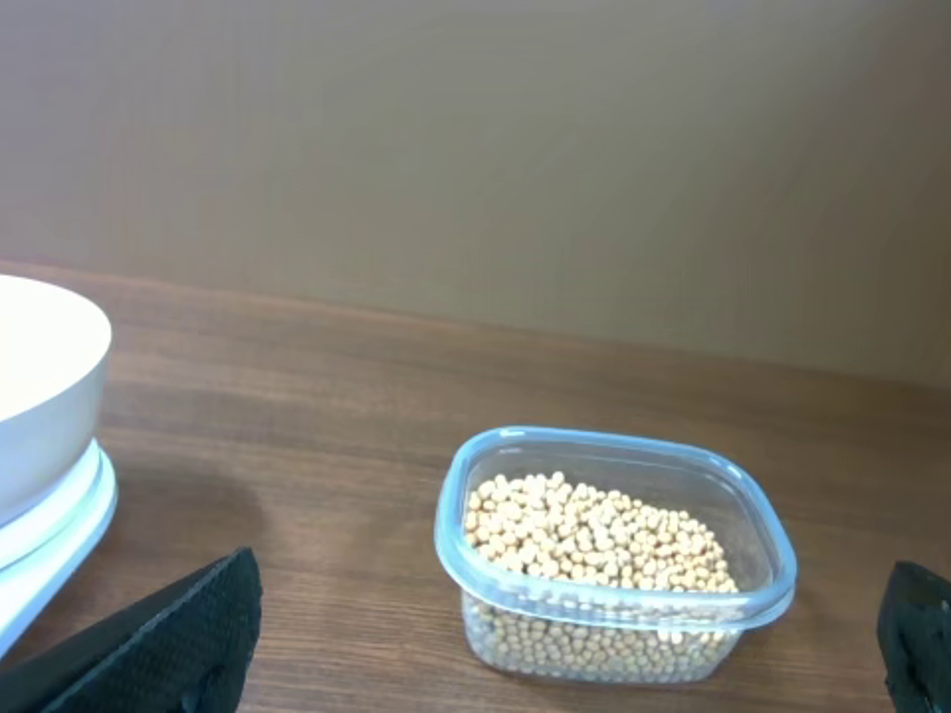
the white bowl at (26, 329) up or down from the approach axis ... down
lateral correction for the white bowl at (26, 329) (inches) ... left: 11.0
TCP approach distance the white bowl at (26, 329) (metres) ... 0.225
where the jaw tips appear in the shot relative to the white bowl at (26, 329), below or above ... below
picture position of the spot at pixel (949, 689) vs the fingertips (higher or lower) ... lower
